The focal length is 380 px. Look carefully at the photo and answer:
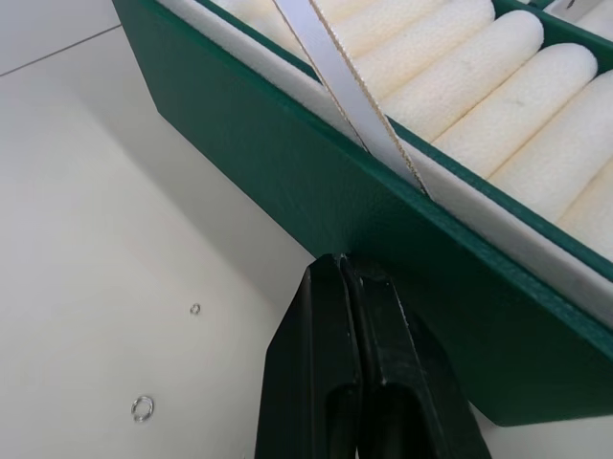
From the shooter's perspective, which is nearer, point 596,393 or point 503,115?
point 596,393

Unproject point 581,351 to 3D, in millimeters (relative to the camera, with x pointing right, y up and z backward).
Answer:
(47, -21, -64)

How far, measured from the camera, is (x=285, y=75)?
0.082 metres

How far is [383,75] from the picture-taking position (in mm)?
104

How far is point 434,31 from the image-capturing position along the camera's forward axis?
0.112 metres

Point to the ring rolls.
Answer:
[496, 82]

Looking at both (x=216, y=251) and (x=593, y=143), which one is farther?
(x=216, y=251)

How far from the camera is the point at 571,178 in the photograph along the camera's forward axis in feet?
0.303

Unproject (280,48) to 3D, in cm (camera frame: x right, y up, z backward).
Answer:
(-0.6, 4.0, -8.1)

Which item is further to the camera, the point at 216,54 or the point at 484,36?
the point at 484,36

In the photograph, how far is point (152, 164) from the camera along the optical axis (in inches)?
5.76

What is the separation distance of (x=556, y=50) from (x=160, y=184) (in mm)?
141

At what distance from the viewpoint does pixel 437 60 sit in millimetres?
109

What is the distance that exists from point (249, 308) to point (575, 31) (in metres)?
0.134

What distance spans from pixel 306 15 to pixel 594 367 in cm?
8.0

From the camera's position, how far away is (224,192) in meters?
0.141

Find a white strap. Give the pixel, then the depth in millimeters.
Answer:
(350, 85), 70 millimeters

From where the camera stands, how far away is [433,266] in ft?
0.246

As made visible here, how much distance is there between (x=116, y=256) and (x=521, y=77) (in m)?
0.140
